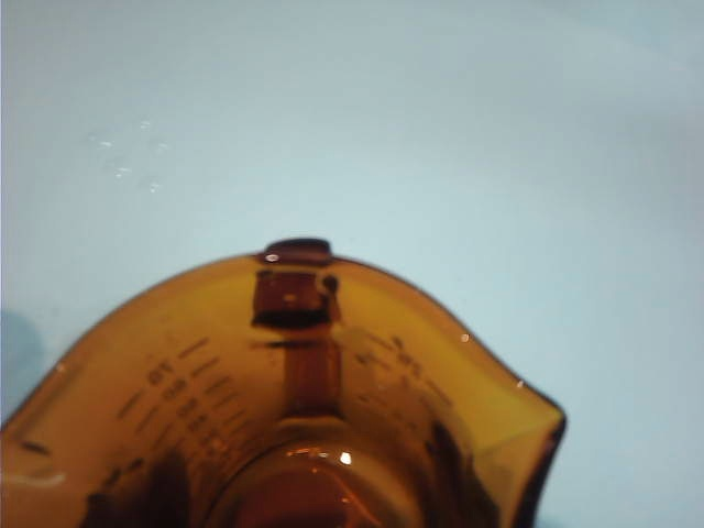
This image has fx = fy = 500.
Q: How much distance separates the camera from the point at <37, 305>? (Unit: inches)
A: 5.7
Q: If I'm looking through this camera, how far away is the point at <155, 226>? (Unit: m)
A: 0.165
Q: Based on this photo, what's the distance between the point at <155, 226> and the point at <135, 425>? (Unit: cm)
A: 10.8
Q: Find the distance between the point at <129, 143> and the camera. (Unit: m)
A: 0.190
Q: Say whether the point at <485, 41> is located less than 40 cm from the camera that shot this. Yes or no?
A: yes
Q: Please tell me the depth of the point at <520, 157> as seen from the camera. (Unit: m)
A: 0.194
